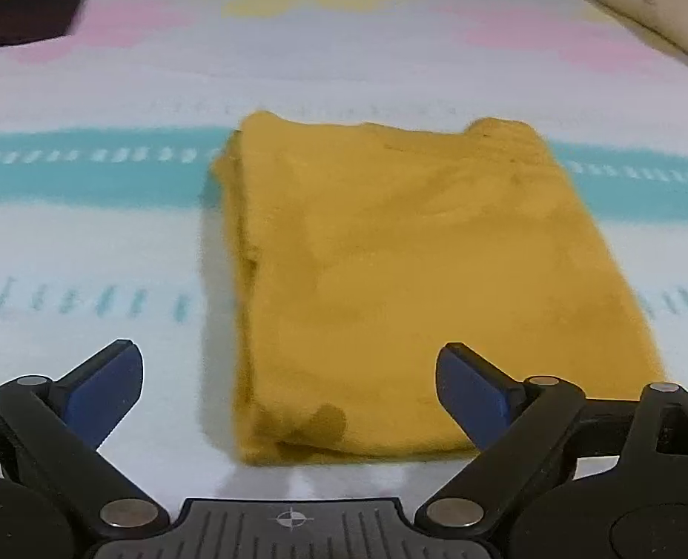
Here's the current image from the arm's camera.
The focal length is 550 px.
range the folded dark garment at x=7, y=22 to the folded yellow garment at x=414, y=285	594 millimetres
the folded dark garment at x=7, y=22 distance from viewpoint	517 millimetres
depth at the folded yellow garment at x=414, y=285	232 millimetres
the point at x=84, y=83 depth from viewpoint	422 millimetres
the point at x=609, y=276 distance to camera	244 millimetres
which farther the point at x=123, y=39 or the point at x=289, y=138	the point at x=123, y=39
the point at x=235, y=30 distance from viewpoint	532 millimetres
